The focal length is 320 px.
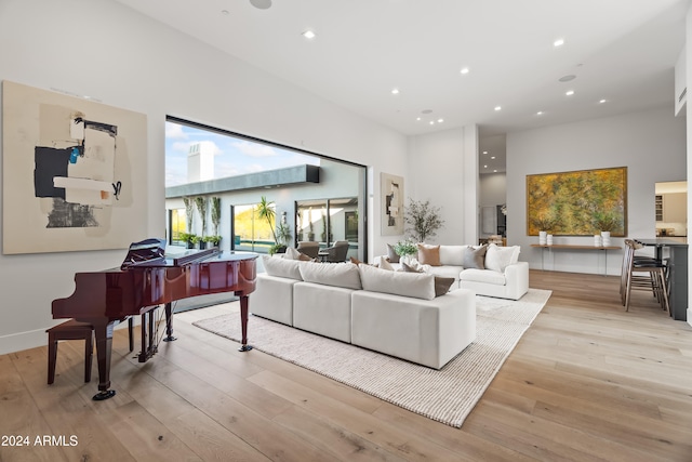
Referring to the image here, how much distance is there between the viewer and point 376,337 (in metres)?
3.01

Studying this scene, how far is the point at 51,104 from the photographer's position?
323cm

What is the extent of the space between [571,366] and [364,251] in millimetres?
5618

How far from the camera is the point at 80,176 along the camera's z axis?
11.1 feet

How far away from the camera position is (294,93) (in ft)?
19.2

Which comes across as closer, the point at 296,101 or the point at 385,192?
the point at 296,101

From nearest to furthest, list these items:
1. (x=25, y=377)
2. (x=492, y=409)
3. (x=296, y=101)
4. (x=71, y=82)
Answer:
(x=492, y=409), (x=25, y=377), (x=71, y=82), (x=296, y=101)

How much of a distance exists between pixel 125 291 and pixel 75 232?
177cm

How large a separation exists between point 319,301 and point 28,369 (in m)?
2.52

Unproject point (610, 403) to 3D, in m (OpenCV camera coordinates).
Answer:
(1.81, 1.17, 2.19)

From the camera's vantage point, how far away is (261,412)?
2.08 meters

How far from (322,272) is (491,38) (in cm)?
394

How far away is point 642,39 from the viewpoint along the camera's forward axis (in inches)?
176

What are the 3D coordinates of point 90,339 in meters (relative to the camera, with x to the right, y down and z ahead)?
(-1.96, 0.83, 2.45)

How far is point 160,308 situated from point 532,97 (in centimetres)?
756

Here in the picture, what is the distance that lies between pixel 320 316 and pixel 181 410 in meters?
1.60

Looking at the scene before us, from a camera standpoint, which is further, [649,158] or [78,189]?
[649,158]

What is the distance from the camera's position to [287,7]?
3719 millimetres

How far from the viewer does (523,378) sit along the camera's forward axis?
2568 mm

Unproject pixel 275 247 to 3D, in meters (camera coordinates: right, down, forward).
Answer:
(-2.37, 0.54, 10.70)

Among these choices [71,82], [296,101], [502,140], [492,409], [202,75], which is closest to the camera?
[492,409]

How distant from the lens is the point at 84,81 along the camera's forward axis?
3.46 meters
